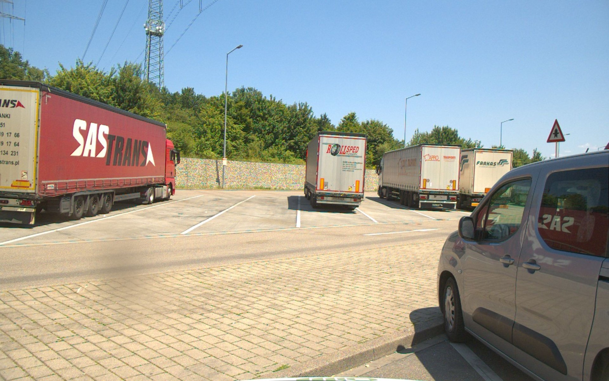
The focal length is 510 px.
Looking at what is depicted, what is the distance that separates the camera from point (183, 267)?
356 inches

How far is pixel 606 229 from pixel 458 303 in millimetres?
2421

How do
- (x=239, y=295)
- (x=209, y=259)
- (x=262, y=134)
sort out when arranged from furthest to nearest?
(x=262, y=134)
(x=209, y=259)
(x=239, y=295)

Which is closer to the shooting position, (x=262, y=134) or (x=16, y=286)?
(x=16, y=286)

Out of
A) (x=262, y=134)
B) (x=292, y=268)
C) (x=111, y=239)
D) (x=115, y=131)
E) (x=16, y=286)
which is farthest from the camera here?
(x=262, y=134)

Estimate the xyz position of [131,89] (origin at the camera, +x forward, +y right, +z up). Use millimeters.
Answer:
(44678, -15546, 8172)

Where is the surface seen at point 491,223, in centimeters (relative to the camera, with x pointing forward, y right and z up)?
(456, 162, -30)

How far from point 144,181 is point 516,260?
22.7 metres

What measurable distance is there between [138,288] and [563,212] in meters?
5.23

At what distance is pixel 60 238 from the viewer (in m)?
13.5

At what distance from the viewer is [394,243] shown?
13.5 metres

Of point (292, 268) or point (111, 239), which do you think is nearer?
point (292, 268)

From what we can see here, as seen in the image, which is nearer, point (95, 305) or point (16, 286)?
point (95, 305)

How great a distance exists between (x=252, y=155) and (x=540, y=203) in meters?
49.6

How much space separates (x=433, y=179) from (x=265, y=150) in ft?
89.4

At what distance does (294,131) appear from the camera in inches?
2355

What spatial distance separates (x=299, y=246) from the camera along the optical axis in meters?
12.6

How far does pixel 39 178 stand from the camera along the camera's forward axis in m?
14.7

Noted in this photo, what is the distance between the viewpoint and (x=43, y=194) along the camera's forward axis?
49.3ft

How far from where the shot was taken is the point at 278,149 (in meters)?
57.3

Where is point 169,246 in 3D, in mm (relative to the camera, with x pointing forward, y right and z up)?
(12205, -3343, -1341)

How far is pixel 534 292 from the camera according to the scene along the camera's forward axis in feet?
11.7

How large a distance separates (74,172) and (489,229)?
50.7ft
